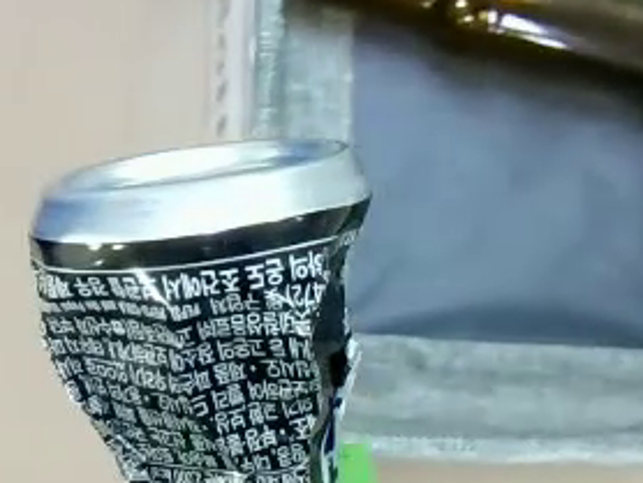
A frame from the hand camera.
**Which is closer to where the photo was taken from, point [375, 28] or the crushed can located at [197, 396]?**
the crushed can located at [197, 396]

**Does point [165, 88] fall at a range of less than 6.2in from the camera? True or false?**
false

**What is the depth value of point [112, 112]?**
368mm

